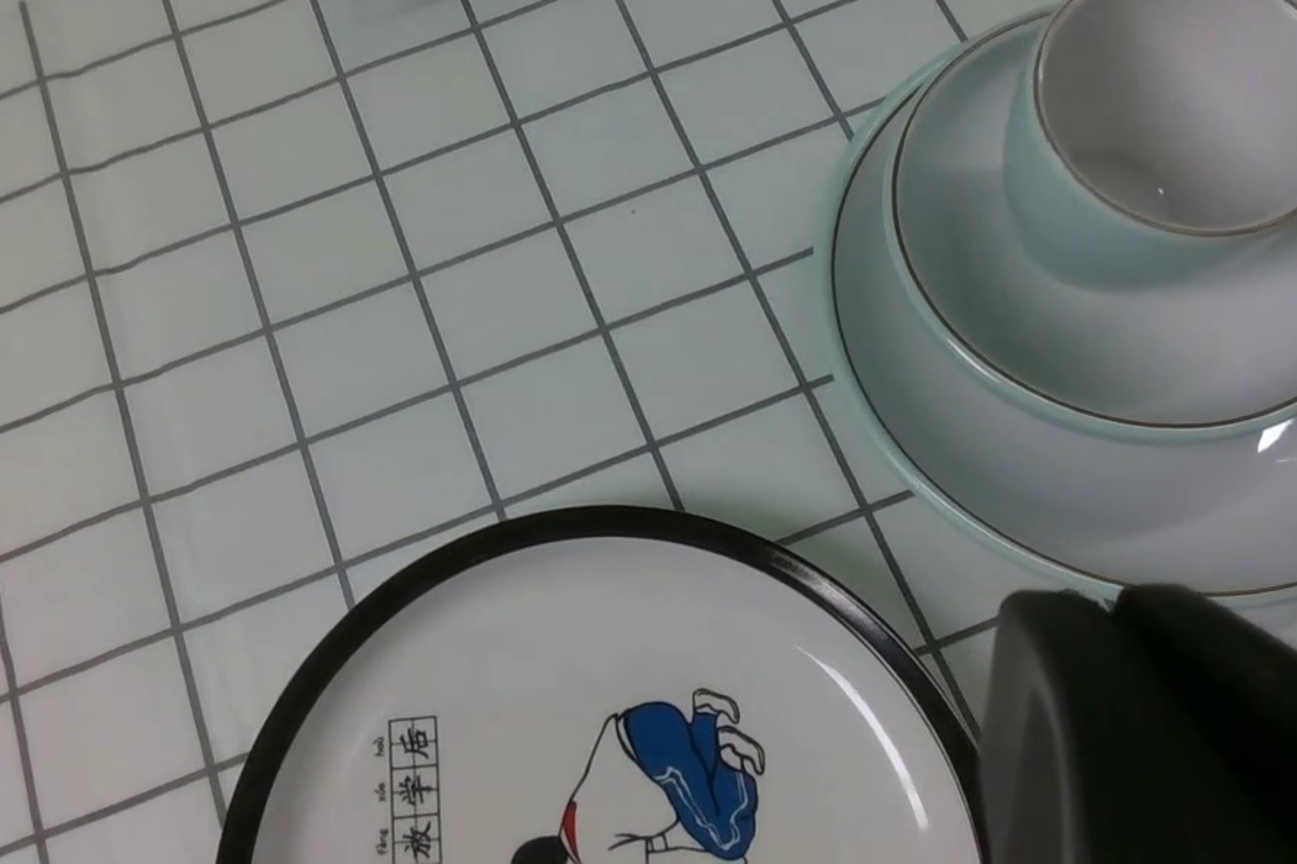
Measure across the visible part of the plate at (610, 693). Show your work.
True size ~ 16.1 cm
Edges: (288, 685), (932, 685)
Apparent size = 932 - 288 = 644 px
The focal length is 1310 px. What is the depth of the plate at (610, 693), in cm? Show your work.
Depth = focal length * true size / apparent size = 1310 * 16.1 / 644 = 32.8 cm
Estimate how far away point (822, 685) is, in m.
0.34
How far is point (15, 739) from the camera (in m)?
0.36
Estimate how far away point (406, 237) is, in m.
0.41
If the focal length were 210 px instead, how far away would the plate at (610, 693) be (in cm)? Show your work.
Depth = focal length * true size / apparent size = 210 * 16.1 / 644 = 5.3 cm
